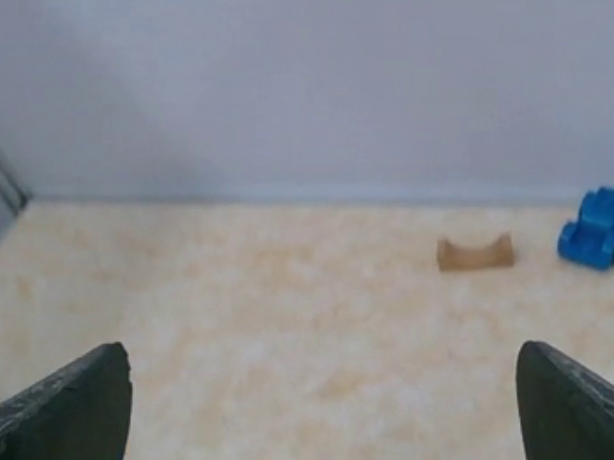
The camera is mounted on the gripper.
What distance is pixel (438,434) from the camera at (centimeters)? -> 66.0
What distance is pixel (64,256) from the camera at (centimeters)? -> 100.5
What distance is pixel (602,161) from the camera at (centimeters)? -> 79.0
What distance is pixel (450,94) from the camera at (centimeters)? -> 79.5
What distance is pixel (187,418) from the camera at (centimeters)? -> 75.0
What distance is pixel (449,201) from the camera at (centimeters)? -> 88.4
